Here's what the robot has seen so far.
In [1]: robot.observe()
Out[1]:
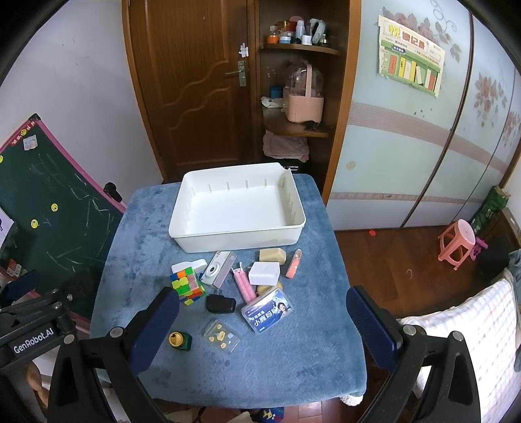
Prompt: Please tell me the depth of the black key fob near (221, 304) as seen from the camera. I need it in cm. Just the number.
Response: 38.2

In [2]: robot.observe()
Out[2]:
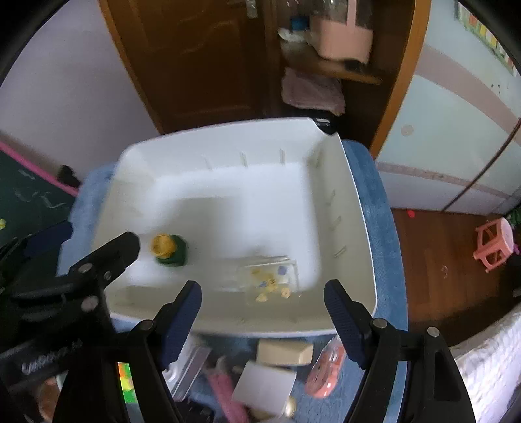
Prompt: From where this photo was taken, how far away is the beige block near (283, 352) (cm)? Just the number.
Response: 18.1

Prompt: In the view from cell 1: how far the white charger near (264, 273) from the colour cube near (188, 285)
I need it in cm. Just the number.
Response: 15.9

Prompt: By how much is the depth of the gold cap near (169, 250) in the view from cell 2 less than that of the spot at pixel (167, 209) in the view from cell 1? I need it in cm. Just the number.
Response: 34.1

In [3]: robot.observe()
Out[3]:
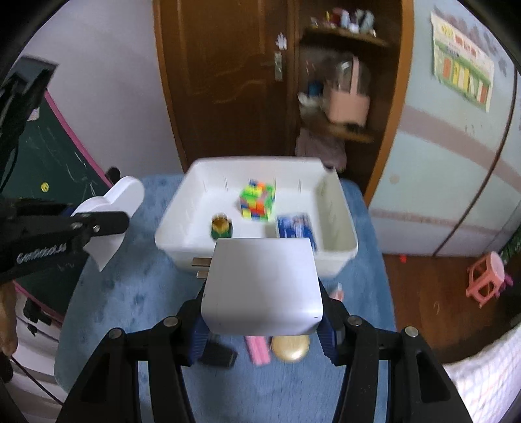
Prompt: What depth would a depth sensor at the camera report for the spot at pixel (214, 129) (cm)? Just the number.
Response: 127.5

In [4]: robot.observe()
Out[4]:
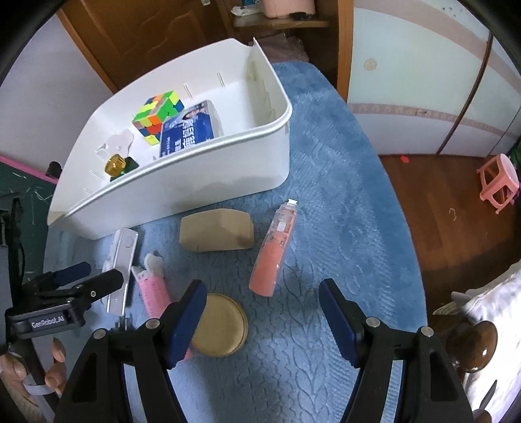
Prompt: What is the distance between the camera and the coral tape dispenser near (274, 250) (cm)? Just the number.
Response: 12.2

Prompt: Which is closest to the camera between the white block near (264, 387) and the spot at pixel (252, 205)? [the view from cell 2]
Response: white block near (264, 387)

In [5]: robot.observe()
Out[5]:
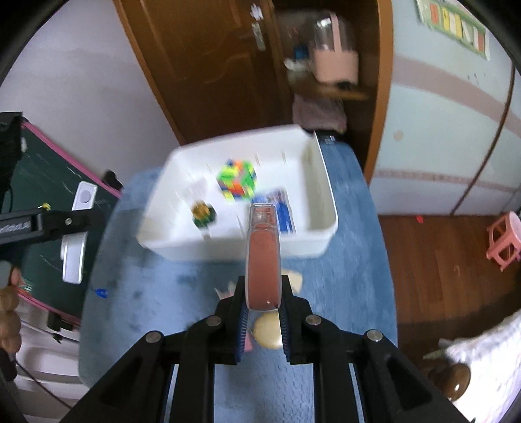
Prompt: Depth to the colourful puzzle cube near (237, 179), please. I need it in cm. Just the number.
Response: 35.0

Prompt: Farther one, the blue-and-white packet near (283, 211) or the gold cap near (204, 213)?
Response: gold cap

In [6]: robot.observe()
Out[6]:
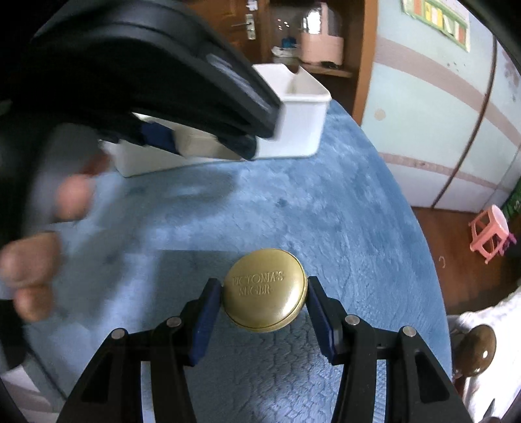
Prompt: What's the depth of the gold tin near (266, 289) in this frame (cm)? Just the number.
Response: 10.0

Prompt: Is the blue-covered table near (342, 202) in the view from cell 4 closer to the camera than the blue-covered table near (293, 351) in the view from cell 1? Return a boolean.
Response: true

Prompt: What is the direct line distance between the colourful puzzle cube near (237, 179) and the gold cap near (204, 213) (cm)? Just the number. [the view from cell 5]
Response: 8.7

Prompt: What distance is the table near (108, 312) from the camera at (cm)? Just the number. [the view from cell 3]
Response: 27.4

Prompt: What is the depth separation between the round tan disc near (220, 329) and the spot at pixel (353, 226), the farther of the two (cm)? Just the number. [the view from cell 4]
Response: 2.2

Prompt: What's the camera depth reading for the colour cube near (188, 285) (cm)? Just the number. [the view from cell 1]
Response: 37.6

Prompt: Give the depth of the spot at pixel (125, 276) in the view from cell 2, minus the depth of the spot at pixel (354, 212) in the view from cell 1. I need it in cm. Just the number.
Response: -94.5

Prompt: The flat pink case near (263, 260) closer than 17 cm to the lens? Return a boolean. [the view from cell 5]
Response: true

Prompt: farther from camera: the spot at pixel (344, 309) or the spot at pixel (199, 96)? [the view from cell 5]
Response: spot at pixel (199, 96)

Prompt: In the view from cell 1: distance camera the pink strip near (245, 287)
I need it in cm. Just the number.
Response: 41.0

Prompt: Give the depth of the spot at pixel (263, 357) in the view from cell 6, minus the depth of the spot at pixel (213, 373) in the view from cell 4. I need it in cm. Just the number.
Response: -2.2

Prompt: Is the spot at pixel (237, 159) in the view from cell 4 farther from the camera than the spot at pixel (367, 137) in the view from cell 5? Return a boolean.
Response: false

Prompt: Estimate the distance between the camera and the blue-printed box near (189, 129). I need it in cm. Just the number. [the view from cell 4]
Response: 15.1

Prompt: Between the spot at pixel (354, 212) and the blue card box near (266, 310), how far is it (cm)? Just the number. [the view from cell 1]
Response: 105.4

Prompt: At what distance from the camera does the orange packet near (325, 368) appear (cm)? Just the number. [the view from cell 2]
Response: 16.9

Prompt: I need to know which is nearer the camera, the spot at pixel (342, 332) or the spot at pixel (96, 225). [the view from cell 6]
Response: spot at pixel (342, 332)

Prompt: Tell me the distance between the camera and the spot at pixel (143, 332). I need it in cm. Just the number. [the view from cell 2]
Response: 6.5

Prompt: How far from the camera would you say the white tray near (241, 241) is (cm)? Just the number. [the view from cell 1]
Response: 45.3

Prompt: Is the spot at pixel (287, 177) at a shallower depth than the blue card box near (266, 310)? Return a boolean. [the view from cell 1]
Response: false

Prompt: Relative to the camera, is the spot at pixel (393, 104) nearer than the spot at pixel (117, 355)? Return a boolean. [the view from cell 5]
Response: false

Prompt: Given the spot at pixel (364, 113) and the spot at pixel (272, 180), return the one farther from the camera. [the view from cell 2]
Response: spot at pixel (364, 113)

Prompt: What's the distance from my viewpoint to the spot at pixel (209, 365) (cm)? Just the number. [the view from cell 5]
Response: 5.4

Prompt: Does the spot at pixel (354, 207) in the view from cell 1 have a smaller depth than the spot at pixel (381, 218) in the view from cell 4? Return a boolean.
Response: false

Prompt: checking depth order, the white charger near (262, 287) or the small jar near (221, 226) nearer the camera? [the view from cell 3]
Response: white charger

